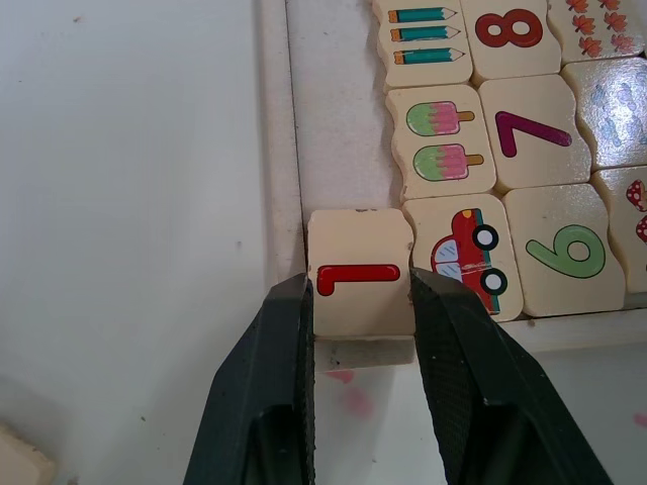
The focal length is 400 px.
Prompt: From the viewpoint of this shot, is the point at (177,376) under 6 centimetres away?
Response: No

